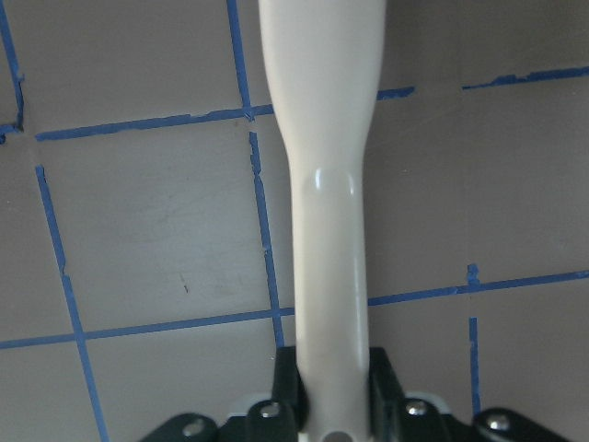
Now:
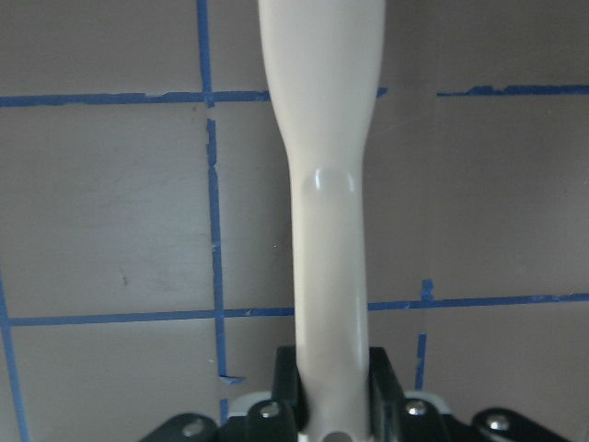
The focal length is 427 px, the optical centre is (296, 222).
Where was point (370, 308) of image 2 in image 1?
[422, 297]
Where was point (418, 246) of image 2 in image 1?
[461, 234]
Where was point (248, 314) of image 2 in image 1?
hidden
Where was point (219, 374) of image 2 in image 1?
hidden
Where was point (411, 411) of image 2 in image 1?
on the gripper
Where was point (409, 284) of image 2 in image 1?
[455, 270]
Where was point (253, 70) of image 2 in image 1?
hidden
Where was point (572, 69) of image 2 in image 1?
out of view
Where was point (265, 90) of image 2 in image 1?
hidden
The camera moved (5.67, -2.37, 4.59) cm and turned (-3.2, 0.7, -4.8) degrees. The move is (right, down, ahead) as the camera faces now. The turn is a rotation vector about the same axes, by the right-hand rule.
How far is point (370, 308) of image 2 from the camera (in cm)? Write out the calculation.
Match in image 1: (422, 297)
Lens distortion: small
Corrected for the turn = (422, 297) rotated by (3.2, -0.7, 4.8) degrees = (410, 282)
Shift in x = 410 − 370 = 40 px
Pixels from centre = 410 − 296 = 114 px
Depth = (focal length × move right − pixels from centre × move ahead) ÷ shift = (427 × 5.67 − 114 × 4.59) ÷ 40 = (2421.09 − 523.26) ÷ 40 = 1897.83 ÷ 40 = 47.4 cm
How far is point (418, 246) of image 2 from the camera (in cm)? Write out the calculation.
Match in image 1: (461, 234)
Lens distortion: small
Corrected for the turn = (461, 234) rotated by (3.2, -0.7, 4.8) degrees = (454, 224)
Shift in x = 454 − 418 = 36 px
Pixels from centre = 454 − 296 = 158 px
Depth = (focal length × move right − pixels from centre × move ahead) ÷ shift = (427 × 5.67 − 158 × 4.59) ÷ 36 = (2421.09 − 725.22) ÷ 36 = 1695.87 ÷ 36 = 47.1 cm
